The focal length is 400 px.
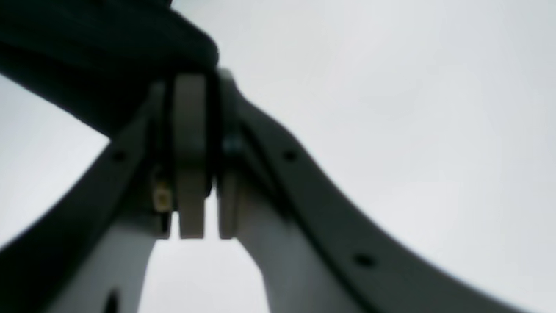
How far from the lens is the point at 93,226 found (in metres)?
0.061

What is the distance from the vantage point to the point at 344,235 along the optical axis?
66 millimetres

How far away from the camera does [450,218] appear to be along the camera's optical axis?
33.2cm

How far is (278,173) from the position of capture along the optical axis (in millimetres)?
79

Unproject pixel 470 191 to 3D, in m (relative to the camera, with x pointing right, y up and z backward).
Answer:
(0.140, -0.024, -0.333)

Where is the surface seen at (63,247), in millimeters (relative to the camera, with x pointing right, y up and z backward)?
(-31, -14, -56)

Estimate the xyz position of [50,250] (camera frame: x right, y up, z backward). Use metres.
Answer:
(-0.033, -0.014, -0.055)

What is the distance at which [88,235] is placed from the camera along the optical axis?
0.193 ft

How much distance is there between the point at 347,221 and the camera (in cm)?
7.0

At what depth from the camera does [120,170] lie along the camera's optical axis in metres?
0.076

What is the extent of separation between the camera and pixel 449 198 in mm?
331

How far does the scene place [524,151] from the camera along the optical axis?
0.337 meters
